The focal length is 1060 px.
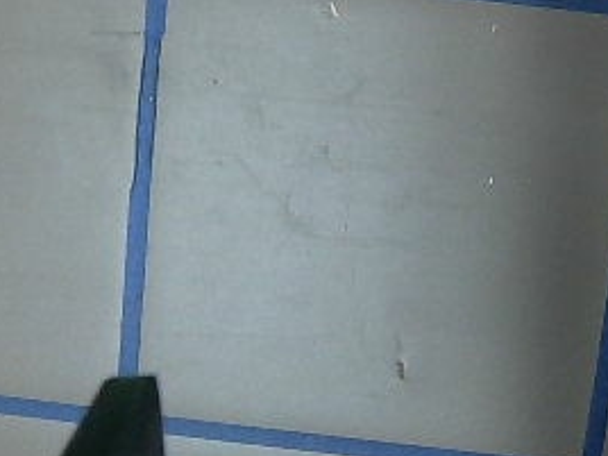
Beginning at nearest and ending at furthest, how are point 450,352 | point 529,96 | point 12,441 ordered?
point 529,96 < point 450,352 < point 12,441

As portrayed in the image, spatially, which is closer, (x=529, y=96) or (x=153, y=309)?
(x=529, y=96)

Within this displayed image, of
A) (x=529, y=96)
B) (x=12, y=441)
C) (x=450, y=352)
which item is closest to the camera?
(x=529, y=96)

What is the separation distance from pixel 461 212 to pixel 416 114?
0.175 ft

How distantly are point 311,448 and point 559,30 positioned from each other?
0.808ft

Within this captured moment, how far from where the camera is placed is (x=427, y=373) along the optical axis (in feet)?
1.774

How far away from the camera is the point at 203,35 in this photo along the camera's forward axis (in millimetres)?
508

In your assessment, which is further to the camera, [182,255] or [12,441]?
[12,441]

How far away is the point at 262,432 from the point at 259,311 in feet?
0.213

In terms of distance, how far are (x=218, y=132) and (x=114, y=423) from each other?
1.291ft

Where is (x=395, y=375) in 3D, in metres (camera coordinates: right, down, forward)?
(0.047, 0.074, 0.543)

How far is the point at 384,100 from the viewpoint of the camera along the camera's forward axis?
0.506m

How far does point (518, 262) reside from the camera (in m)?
0.520

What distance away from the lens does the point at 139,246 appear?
54.1cm

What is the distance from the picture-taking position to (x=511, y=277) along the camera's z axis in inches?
20.56

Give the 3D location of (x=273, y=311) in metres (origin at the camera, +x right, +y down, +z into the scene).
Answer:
(-0.015, 0.042, 0.542)

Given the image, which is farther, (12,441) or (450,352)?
(12,441)

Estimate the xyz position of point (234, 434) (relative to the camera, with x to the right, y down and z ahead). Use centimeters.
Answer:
(-3.5, 10.5, 56.2)

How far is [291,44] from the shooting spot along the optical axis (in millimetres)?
505

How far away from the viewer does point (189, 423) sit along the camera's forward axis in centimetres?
56.3

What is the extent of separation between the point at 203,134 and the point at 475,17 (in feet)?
0.471

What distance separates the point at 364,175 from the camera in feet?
1.698

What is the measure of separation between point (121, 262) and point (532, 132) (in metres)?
0.213
